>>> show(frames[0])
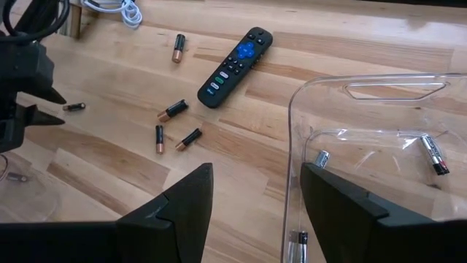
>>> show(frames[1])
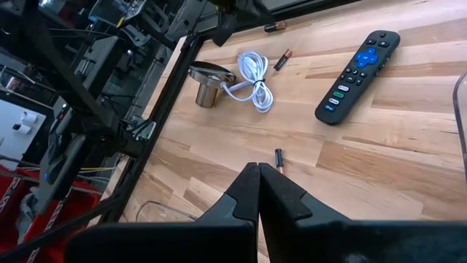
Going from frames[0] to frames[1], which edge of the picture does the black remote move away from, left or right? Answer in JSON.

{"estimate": "left"}

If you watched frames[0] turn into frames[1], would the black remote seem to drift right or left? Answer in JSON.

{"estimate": "right"}

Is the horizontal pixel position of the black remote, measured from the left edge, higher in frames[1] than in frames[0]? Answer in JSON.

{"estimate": "yes"}

